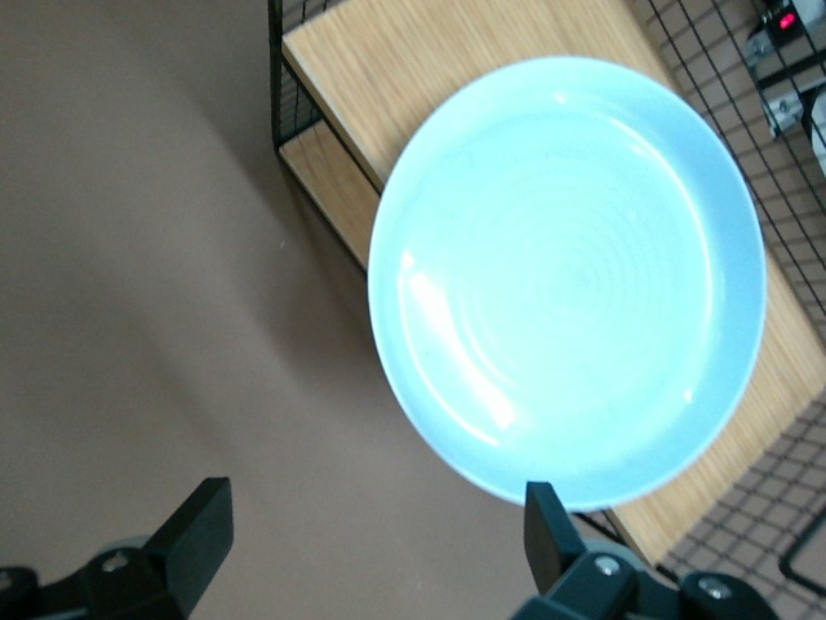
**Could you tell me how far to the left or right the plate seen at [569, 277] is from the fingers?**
3.1 in right.

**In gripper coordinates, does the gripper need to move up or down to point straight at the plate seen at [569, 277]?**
Up.

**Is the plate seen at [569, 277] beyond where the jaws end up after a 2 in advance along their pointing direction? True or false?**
True.

